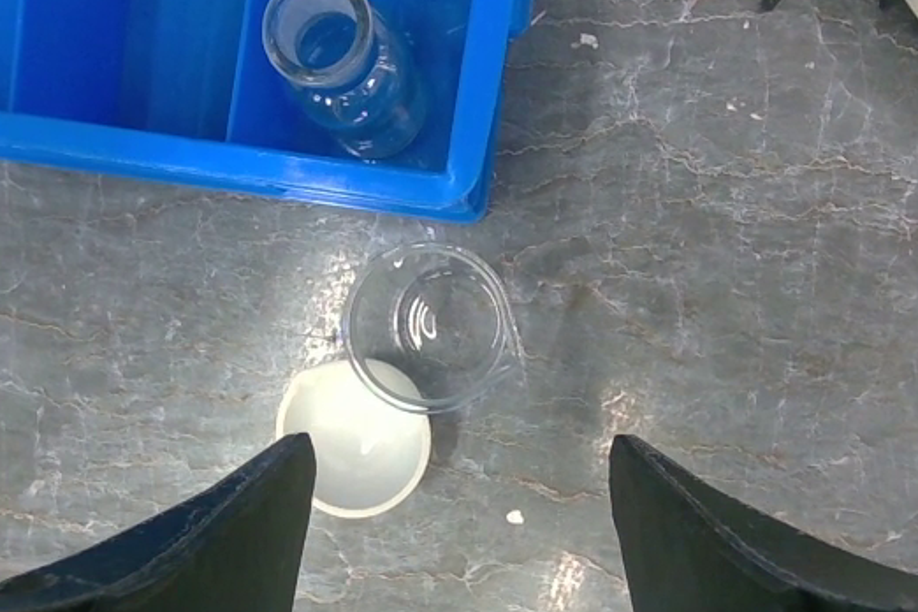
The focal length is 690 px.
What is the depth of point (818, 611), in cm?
6.2
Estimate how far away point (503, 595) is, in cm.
30.2
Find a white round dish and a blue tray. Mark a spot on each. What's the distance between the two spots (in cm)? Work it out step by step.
White round dish: at (373, 445), depth ≈ 28.6 cm
Blue tray: at (76, 50), depth ≈ 27.0 cm
Offset across the image ≈ 19.7 cm
Depth offset = 28.6 − 27.0 = 1.6 cm
Total distance = √(offset across the image² + depth offset²) = √(19.7² + 1.6²) = 19.8 cm
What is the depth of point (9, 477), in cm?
32.2
